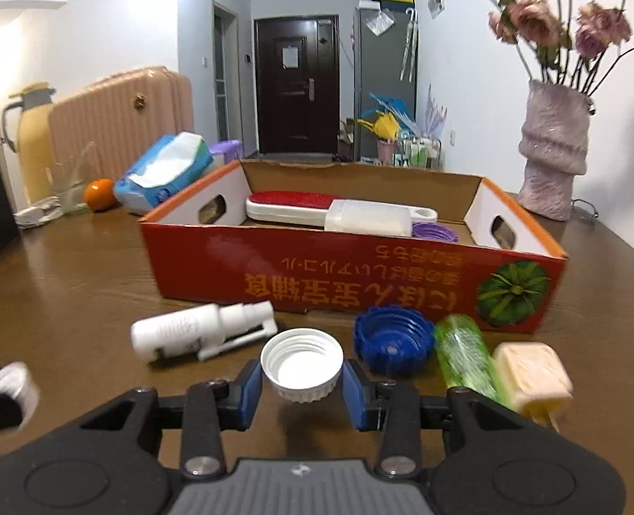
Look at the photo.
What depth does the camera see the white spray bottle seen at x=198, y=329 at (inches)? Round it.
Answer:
About 8 in from the camera.
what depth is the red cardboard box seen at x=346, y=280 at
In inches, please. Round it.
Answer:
I'd say 9 in.
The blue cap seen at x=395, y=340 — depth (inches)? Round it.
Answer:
It's roughly 8 in from the lens.
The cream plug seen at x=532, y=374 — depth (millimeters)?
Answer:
Depth: 149 mm.
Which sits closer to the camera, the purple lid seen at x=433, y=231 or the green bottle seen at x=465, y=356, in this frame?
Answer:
The green bottle, I think.
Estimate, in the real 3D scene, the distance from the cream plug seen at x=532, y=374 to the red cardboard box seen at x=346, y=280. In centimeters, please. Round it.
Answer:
approx 14 cm
